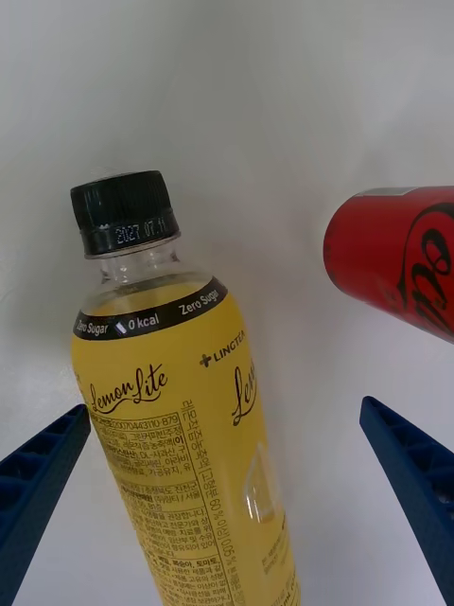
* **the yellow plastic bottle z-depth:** 10.9 centimeters.
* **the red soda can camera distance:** 12.7 centimeters.
